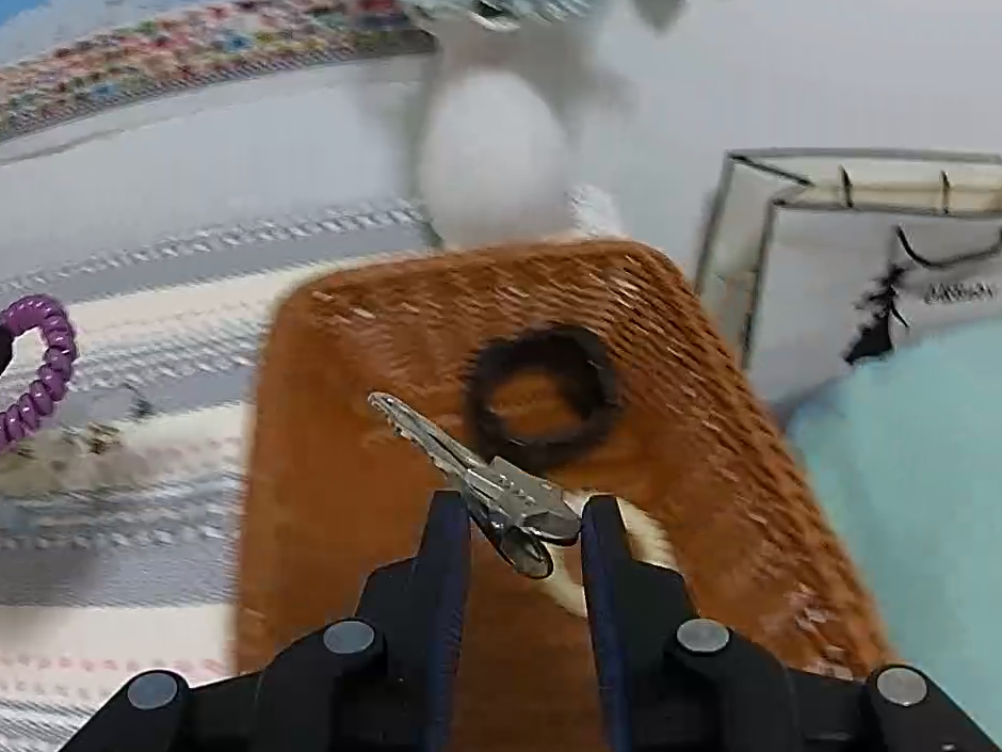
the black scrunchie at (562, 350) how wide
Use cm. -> ~6.4 centimetres
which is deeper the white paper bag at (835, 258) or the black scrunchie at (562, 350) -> The white paper bag
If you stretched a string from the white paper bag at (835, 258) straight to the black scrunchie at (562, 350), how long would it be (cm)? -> ~27.4 centimetres
